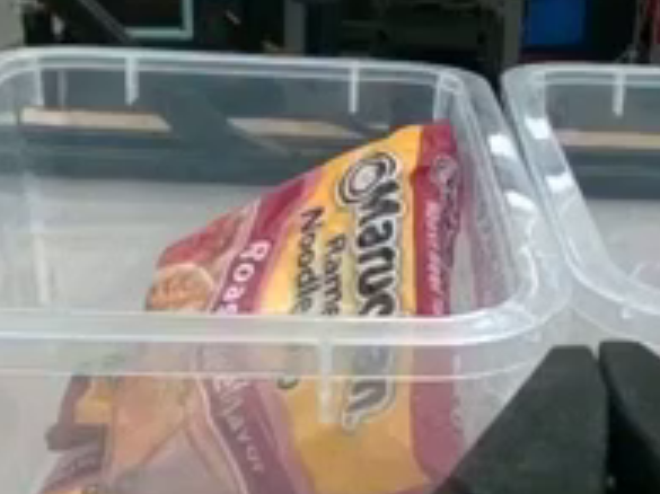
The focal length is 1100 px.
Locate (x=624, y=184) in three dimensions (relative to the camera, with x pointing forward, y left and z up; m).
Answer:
(0.437, -0.121, 0.026)

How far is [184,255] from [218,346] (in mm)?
156

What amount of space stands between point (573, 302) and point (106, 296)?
26.0 cm

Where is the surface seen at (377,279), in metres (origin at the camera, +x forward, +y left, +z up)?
(0.295, -0.014, -0.008)

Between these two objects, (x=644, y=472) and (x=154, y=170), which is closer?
(x=644, y=472)

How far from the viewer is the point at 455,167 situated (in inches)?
13.41

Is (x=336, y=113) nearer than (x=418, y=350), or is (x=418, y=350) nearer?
(x=418, y=350)

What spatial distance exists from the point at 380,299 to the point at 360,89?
0.15m

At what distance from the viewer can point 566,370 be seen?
0.10 m

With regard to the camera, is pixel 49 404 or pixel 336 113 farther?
pixel 336 113

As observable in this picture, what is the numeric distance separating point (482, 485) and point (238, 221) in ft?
0.93

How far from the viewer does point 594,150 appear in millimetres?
432

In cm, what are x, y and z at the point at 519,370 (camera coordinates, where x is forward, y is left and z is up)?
(20.6, -3.6, -2.3)

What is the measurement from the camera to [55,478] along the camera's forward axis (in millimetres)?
228

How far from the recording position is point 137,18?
8.930 feet

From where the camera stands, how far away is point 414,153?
1.073 ft

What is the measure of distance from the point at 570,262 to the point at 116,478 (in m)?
0.10

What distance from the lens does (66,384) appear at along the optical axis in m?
0.21

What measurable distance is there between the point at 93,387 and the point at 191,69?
233 mm

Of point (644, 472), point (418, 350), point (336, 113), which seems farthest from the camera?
point (336, 113)

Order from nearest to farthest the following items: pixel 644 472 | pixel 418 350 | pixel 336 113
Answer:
1. pixel 644 472
2. pixel 418 350
3. pixel 336 113

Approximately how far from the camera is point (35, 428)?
0.724 feet

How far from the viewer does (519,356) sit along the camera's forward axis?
0.676 ft
